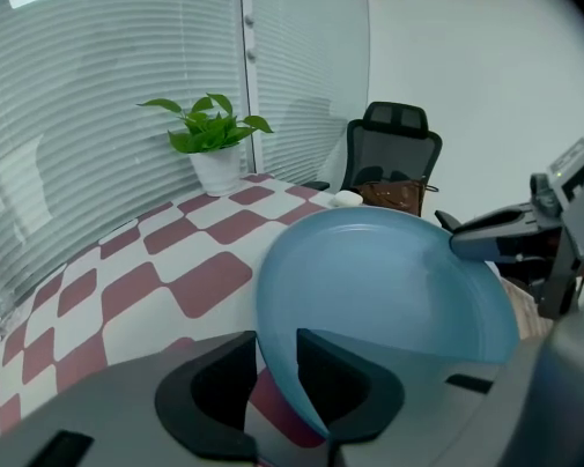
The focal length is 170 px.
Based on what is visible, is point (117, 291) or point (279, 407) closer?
point (279, 407)

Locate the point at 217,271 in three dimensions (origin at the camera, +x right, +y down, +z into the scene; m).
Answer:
(-0.083, 0.041, 0.181)

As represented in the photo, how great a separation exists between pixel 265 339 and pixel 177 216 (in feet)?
0.931

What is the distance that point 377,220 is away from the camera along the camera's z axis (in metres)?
0.223

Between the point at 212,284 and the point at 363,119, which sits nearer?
the point at 212,284

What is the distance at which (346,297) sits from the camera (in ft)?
0.502

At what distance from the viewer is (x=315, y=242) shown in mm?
195

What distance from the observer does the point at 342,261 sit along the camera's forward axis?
0.187 meters

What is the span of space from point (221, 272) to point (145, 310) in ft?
0.305

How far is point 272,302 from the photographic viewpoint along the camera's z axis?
0.132 m

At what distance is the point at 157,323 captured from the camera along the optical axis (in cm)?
12.4

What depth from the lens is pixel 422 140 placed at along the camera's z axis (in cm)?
74.6

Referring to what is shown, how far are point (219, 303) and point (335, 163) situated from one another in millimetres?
1071

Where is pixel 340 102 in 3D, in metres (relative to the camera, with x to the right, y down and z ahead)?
(0.268, -0.708, 0.820)

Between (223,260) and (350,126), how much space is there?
106.4cm

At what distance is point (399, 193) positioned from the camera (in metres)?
0.752

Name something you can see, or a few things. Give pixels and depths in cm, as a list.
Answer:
- blue plate [397,294]: 15.2 cm
- checked table [141,269]: 17.8 cm

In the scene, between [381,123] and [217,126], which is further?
[381,123]
